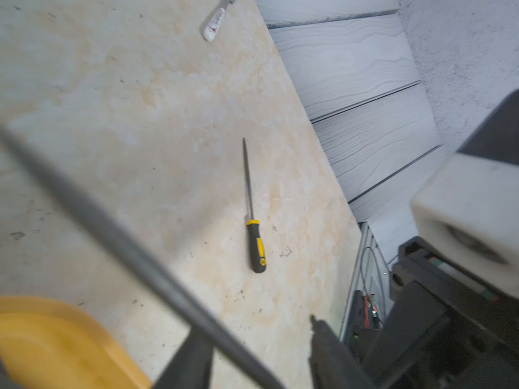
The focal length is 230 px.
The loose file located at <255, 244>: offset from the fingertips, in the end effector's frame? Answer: 0.6 cm to the right, then 9.3 cm down, then 16.0 cm forward
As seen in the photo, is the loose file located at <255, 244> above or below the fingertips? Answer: above
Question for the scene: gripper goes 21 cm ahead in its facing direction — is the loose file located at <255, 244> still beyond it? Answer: no
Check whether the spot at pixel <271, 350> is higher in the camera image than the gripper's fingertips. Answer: no
